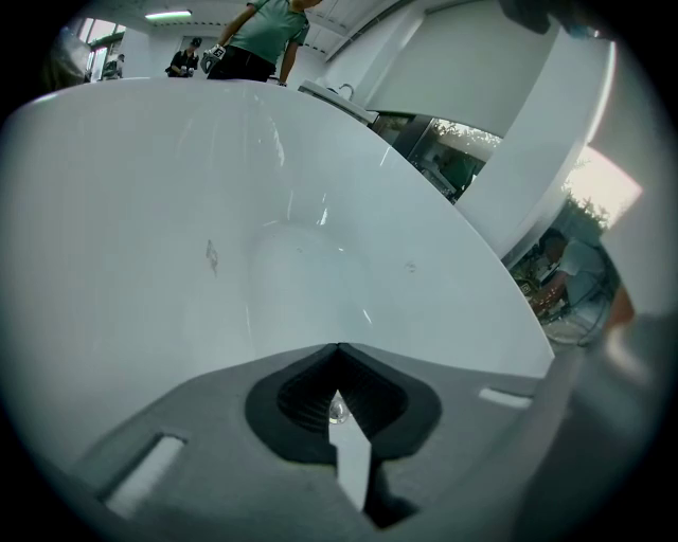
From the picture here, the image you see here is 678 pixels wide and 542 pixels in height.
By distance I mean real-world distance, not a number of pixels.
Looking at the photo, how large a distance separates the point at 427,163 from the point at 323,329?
157.9cm

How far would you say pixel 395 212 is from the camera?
54.7cm

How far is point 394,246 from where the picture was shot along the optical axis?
53.6 cm

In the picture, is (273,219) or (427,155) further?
(427,155)

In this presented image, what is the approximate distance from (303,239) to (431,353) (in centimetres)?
61.5

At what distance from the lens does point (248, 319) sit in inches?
14.54

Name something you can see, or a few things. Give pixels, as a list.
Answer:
- person [260, 37]

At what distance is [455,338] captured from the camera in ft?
1.099

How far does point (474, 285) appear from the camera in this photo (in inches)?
12.68

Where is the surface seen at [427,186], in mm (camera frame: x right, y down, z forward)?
(309, -285, 479)

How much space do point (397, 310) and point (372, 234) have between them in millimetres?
301

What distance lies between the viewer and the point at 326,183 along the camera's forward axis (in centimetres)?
65.8

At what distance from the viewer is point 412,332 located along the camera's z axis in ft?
1.407

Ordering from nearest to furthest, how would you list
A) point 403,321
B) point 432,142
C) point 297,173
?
point 403,321 → point 297,173 → point 432,142

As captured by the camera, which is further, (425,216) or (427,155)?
(427,155)

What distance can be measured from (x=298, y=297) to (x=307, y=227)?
35.0 centimetres

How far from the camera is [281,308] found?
0.452 metres

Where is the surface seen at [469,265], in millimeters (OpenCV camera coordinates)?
(333, -9, 339)
